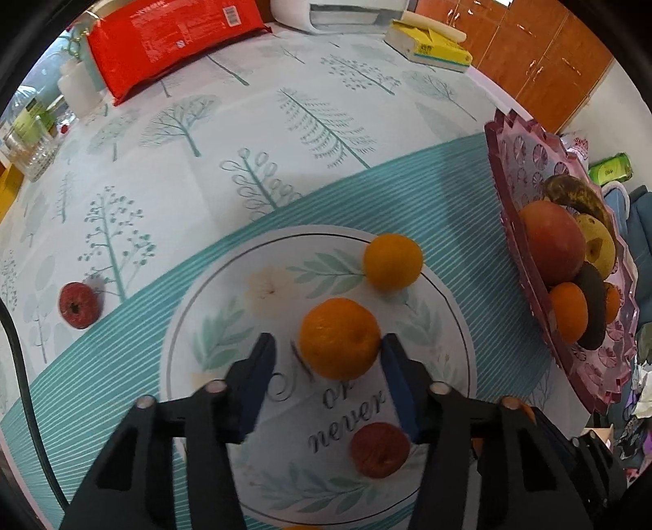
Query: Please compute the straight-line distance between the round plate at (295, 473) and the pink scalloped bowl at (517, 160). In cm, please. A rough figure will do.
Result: approx. 30 centimeters
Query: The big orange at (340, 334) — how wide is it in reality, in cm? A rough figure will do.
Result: approx. 4 centimeters
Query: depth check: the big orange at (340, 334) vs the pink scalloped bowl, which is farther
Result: the pink scalloped bowl
